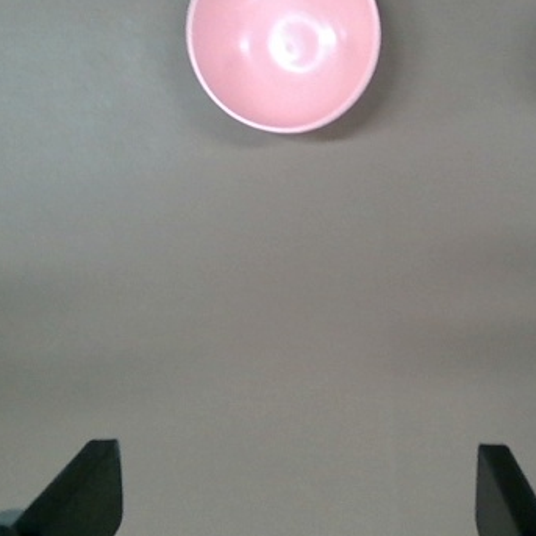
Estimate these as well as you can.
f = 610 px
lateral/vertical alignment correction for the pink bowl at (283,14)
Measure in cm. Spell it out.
left three centimetres, up nineteen centimetres

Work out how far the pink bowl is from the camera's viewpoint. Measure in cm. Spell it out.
forty-six centimetres

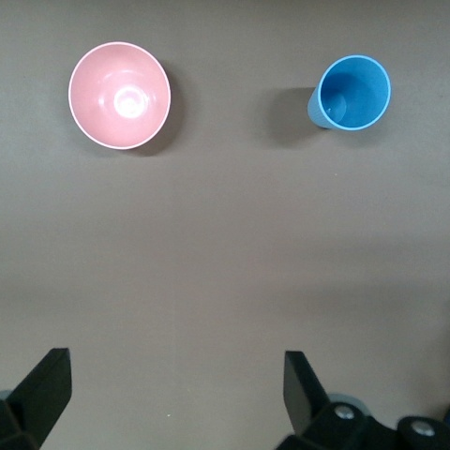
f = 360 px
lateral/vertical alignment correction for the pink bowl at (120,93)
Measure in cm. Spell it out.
left eleven centimetres, up twenty-one centimetres

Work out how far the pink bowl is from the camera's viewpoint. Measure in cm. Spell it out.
fifty-two centimetres

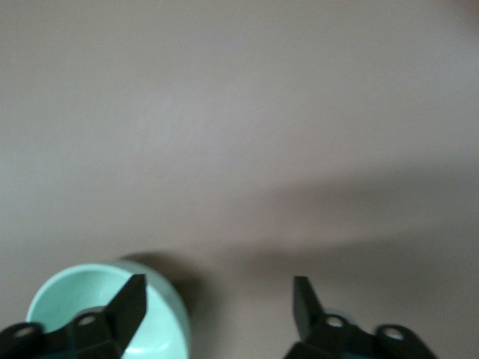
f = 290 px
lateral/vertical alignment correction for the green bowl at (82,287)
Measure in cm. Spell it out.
left thirteen centimetres, down four centimetres

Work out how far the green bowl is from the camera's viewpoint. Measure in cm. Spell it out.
twenty-five centimetres

